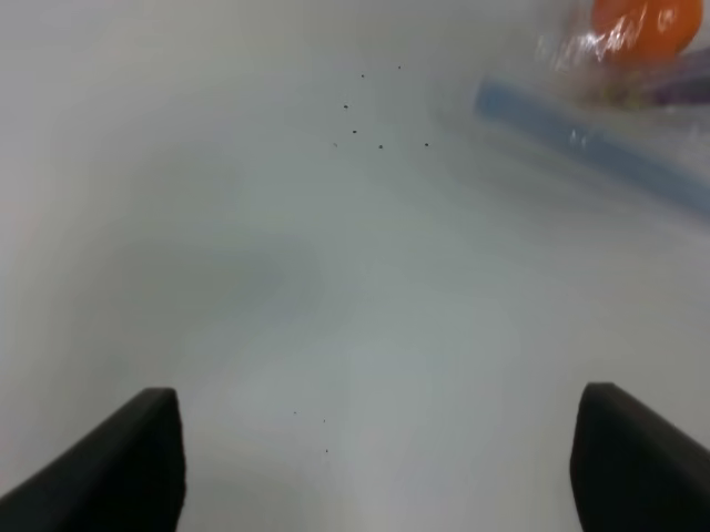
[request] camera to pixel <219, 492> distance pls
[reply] 30.8 cm
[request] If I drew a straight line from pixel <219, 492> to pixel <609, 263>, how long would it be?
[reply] 23.2 cm
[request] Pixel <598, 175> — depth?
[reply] 38.5 cm
